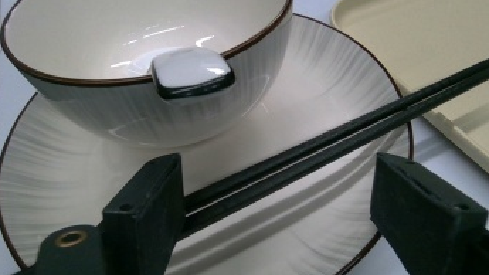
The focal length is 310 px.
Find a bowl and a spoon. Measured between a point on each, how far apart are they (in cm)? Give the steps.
Bowl: pixel (143, 50), depth ≈ 16.6 cm
Spoon: pixel (190, 71), depth ≈ 6.8 cm
Offset across the image ≈ 5.8 cm
Depth offset = 16.6 − 6.8 = 9.8 cm
Straight-line distance = √(offset across the image² + depth offset²) = √(5.8² + 9.8²) = 11.4 cm
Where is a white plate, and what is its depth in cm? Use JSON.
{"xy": [53, 192], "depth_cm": 14.1}
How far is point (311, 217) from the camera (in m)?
0.133
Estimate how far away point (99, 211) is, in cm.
14.2
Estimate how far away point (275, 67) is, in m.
0.124
